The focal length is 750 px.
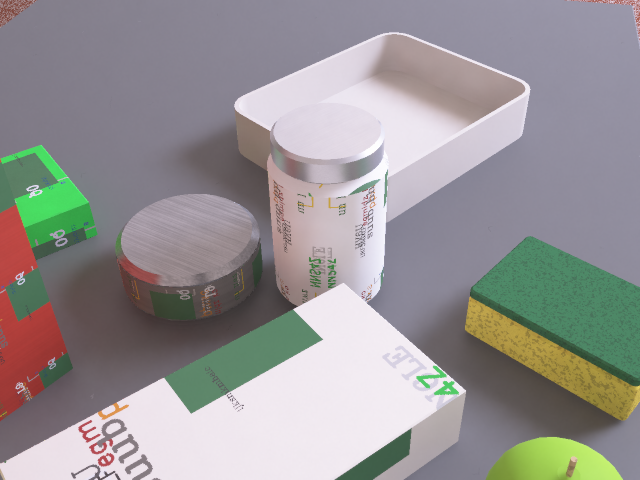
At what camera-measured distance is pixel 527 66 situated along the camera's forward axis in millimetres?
672

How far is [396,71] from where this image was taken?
663 mm

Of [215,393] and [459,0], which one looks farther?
[459,0]

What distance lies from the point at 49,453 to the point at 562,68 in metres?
0.537

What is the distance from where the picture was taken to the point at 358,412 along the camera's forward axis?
1.101 ft

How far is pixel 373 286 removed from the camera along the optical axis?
1.425 feet

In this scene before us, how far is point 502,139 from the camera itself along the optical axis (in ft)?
1.847

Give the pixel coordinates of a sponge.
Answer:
(563, 323)

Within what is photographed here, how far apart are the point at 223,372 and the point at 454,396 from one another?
0.108m

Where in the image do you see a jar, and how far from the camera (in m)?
[328,201], 0.380 m

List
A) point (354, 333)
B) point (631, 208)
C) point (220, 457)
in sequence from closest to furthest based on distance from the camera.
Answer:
point (220, 457) → point (354, 333) → point (631, 208)

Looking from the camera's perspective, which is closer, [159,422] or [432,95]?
[159,422]

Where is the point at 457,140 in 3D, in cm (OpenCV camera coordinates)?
(9.5, -6.9, 51.8)

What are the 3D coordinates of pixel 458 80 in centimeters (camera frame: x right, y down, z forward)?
(11.4, -13.1, 62.0)

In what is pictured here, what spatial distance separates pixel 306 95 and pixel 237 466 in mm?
363

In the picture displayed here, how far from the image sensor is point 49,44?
72.7 centimetres

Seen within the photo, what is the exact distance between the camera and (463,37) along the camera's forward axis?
0.721 metres

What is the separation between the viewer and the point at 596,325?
15.05 inches

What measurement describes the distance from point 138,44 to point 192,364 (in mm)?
455
